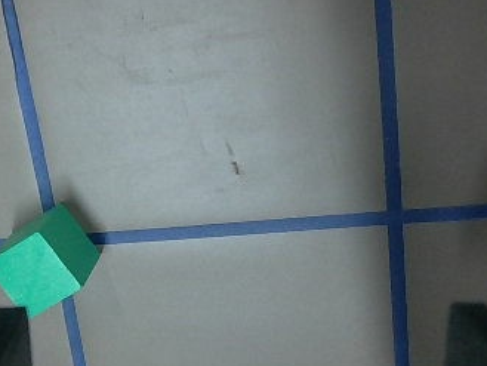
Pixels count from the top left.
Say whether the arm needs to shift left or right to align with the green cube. Left.
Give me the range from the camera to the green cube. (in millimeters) 450 millimetres or so.
